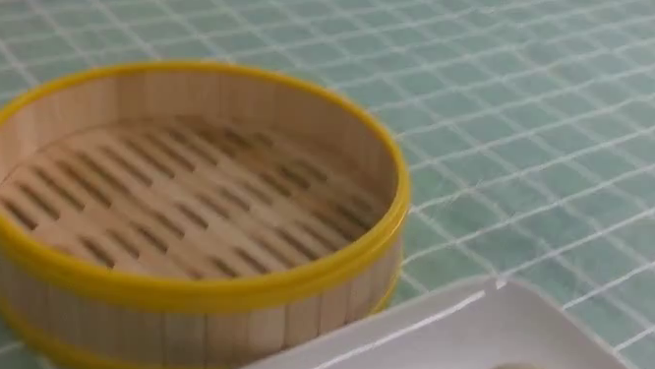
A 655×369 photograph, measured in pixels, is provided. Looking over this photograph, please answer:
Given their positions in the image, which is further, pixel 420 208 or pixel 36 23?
pixel 36 23

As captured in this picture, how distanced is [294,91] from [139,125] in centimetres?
9.6

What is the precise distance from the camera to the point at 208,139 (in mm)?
552

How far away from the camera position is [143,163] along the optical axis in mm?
521

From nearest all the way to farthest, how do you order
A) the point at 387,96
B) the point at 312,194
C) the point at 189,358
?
the point at 189,358
the point at 312,194
the point at 387,96

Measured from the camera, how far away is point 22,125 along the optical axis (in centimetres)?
50.3

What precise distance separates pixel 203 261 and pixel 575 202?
0.28 metres

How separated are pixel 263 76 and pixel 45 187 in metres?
0.15

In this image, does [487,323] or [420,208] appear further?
[420,208]

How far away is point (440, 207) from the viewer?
1.882ft

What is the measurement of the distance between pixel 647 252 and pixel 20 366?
37.7cm

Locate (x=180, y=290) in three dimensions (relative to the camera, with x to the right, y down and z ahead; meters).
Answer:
(-0.062, 0.045, 0.382)

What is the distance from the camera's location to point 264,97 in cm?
56.5

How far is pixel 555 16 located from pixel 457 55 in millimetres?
164

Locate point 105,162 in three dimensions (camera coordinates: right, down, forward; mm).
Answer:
(-125, -12, 519)

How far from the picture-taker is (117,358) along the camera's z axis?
0.41 m

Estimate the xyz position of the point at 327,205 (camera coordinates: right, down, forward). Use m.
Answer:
(0.000, 0.012, 0.507)

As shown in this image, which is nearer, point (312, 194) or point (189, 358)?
point (189, 358)

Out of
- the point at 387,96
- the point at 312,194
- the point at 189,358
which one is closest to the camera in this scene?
the point at 189,358

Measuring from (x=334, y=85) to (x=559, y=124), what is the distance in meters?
0.18

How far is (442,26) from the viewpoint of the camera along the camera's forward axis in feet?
2.69

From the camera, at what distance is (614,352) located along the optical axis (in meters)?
0.44

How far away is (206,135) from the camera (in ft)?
1.82
